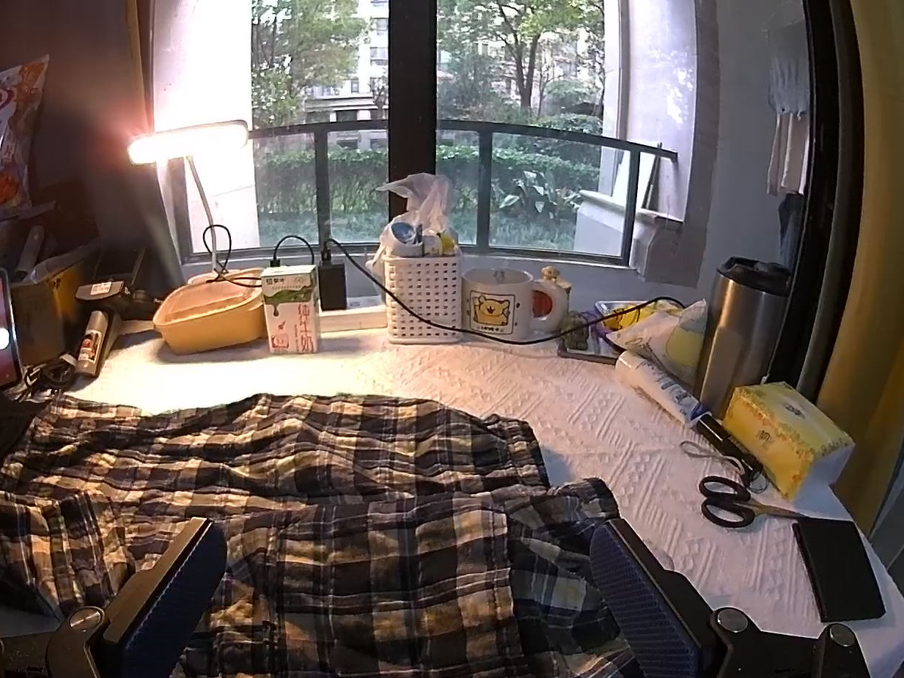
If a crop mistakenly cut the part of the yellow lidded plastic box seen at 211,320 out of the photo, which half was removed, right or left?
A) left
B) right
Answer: A
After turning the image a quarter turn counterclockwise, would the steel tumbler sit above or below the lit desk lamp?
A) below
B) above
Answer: B
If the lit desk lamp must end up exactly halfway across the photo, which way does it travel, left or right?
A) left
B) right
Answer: B
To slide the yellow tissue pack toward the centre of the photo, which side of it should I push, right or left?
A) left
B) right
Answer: B
